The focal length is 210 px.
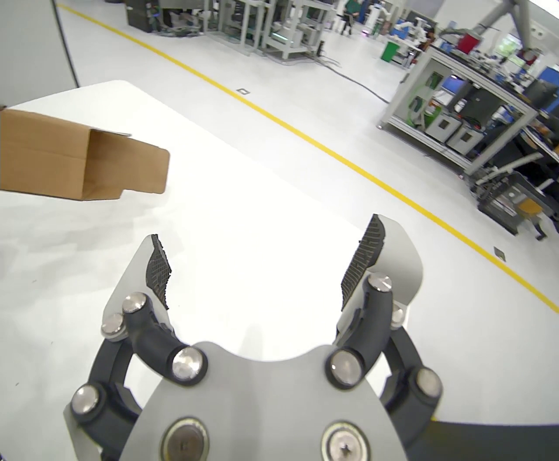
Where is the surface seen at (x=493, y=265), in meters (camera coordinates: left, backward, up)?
(-1.787, -1.539, -0.329)

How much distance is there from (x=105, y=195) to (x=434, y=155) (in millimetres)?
3188

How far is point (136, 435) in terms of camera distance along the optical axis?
0.144 feet

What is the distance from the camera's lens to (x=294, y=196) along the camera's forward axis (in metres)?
0.493

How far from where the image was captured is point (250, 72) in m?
2.595

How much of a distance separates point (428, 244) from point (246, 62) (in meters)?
3.087

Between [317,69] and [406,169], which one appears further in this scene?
[317,69]

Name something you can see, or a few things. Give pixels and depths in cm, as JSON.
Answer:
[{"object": "carton", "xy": [65, 162], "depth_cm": 21.9}]

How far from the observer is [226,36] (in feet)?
10.793

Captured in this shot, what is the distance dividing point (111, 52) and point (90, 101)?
2.652 m

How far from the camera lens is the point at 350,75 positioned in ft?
11.367

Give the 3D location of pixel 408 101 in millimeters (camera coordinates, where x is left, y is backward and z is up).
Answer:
(-1532, -2204, 1359)

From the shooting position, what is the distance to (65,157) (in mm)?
218

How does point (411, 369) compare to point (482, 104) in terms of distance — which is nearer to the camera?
point (411, 369)

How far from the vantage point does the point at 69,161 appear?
0.724ft

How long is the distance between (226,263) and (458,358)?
56.96 inches

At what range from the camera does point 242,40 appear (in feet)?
9.065

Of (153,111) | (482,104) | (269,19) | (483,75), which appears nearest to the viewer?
(153,111)
